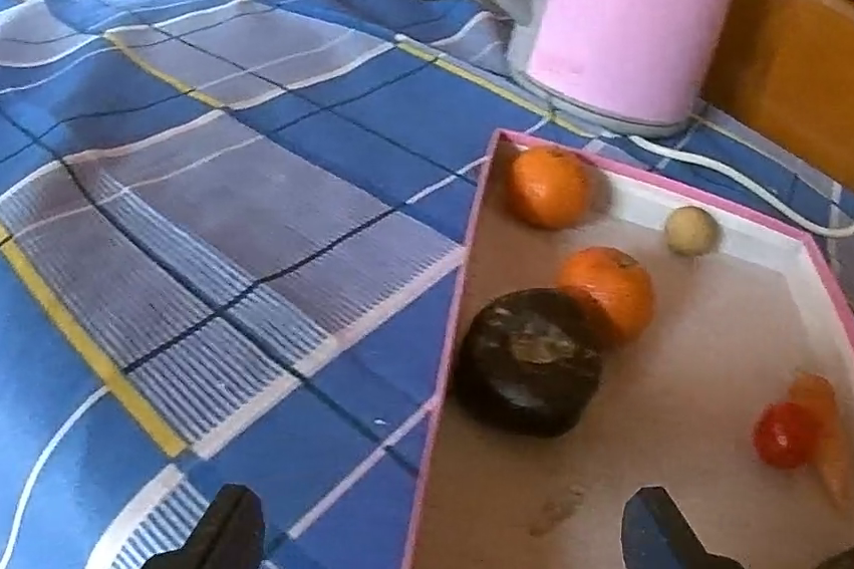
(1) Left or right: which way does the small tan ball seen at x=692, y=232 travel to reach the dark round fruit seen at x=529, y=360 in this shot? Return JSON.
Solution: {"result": "left"}
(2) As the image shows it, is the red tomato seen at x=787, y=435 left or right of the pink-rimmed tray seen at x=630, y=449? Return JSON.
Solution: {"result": "right"}
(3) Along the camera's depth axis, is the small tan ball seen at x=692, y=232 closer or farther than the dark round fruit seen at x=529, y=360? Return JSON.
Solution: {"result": "farther"}
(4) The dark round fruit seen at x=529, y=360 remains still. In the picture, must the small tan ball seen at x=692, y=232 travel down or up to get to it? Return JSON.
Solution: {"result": "down"}
